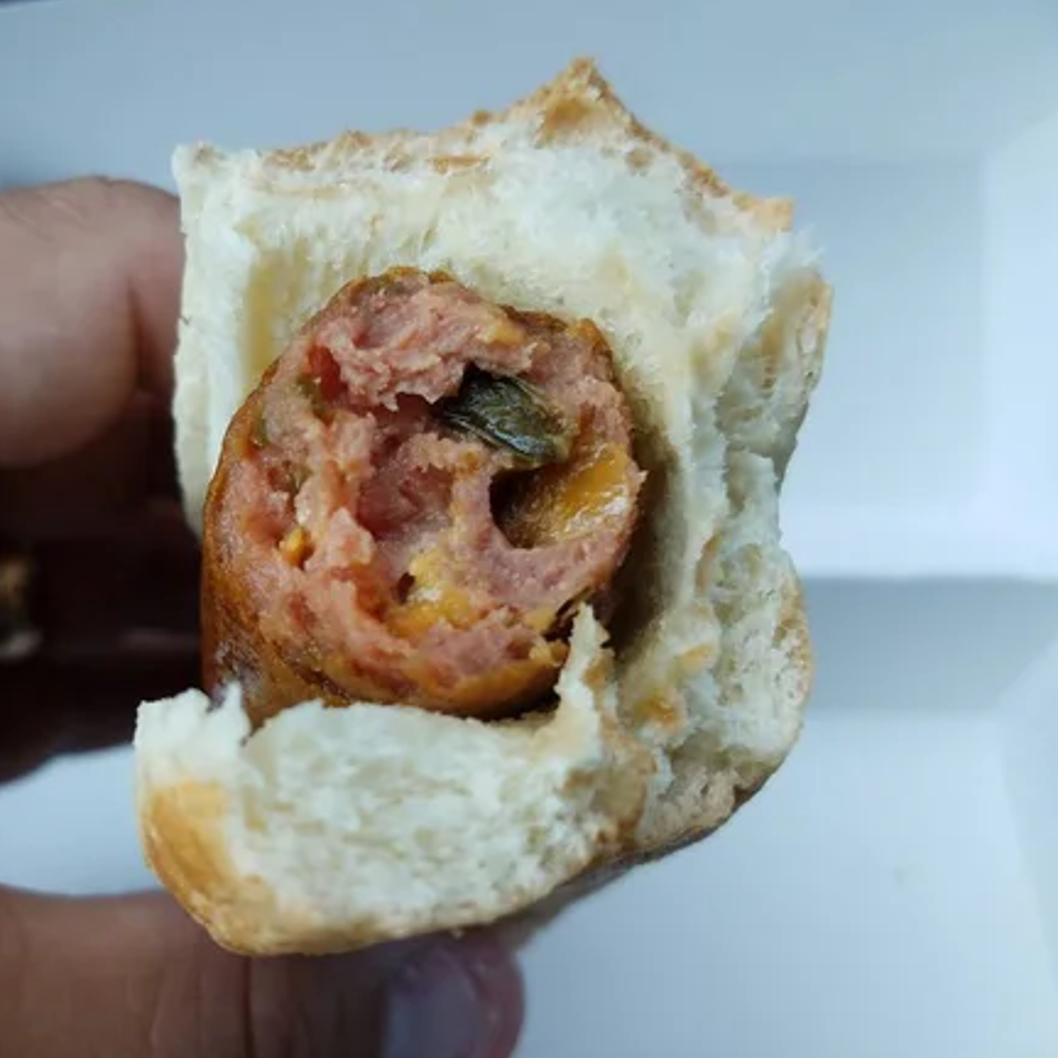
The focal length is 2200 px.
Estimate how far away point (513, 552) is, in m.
0.159
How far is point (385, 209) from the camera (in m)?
0.170
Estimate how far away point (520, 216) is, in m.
0.168
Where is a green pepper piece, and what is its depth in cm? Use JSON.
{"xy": [508, 417], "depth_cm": 16.2}
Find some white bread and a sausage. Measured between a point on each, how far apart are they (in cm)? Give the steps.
White bread: at (686, 569), depth ~ 16.1 cm
Sausage: at (415, 505), depth ~ 16.2 cm
Difference across the image ~ 2.0 cm
Depth difference = 16.2 - 16.1 = 0.1 cm
Straight-line distance = sqrt(difference across the image**2 + depth difference**2) = sqrt(2.0**2 + 0.1**2) = 2.0 cm
